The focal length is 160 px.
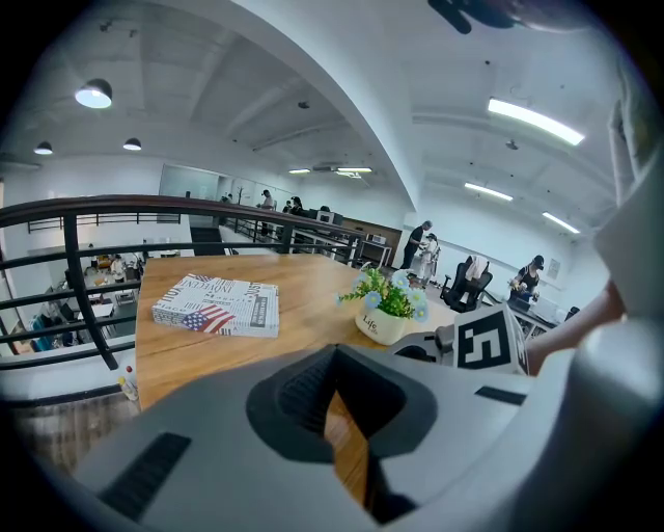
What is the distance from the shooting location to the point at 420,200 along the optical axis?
417.9 cm

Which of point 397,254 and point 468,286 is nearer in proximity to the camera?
point 468,286

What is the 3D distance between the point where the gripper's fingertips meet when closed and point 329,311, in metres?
0.340

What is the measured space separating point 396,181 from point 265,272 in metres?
2.977

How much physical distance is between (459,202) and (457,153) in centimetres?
170.5

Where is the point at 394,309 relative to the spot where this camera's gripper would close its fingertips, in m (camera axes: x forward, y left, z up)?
(0.204, -0.127, -0.039)

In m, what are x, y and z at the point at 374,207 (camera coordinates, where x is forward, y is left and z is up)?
(4.999, -1.434, 1.980)

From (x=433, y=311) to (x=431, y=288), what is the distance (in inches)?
165.10

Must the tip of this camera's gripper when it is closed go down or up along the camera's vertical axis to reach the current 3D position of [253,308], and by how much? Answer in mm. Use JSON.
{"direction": "down", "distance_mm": 36}

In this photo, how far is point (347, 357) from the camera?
88 mm

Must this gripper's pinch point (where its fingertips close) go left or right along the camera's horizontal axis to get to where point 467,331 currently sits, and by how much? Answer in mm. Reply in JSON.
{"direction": "right", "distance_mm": 134}

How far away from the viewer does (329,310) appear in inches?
17.47

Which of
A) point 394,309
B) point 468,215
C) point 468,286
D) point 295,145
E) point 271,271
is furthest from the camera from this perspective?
point 295,145

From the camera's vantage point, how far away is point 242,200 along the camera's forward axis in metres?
5.174

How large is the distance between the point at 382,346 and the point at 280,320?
0.245 metres

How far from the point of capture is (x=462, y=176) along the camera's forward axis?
9.989ft

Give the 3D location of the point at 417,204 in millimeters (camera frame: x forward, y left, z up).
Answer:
(4164, -2576, 1849)

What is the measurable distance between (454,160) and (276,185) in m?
6.097

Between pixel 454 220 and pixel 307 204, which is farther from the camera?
pixel 307 204

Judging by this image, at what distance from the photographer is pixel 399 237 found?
4.766 metres

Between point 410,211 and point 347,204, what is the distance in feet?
7.208

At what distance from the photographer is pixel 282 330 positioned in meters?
0.312

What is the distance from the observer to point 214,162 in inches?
152.76

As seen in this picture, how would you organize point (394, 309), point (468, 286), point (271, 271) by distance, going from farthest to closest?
point (468, 286)
point (271, 271)
point (394, 309)

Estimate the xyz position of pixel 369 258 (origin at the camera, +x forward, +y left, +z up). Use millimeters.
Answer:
(5294, -1323, 264)

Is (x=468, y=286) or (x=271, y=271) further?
(x=468, y=286)

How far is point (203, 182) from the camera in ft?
13.241
